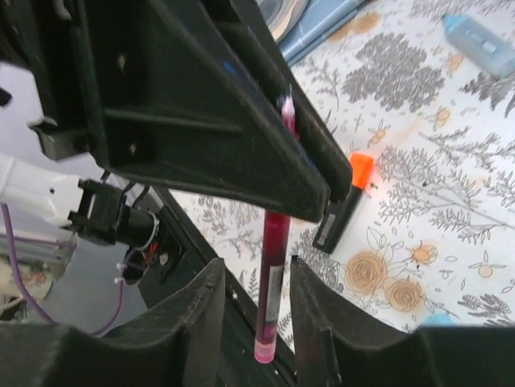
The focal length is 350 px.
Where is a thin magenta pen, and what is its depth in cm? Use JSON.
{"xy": [275, 228], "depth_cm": 12.8}
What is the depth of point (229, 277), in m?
0.446
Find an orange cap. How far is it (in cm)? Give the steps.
Position in the image: (361, 163)
Opposite edges: (353, 185), (364, 155)
Apparent span = sqrt((364 - 353)^2 + (185 - 155)^2) = 32 px
Real span: about 3.3 cm
Depth = focal length * real span / apparent span = 350 * 3.3 / 32 = 36.1 cm
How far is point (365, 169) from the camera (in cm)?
34.8
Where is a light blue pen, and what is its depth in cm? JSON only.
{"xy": [496, 57], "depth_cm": 29.8}
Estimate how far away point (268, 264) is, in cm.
13.9
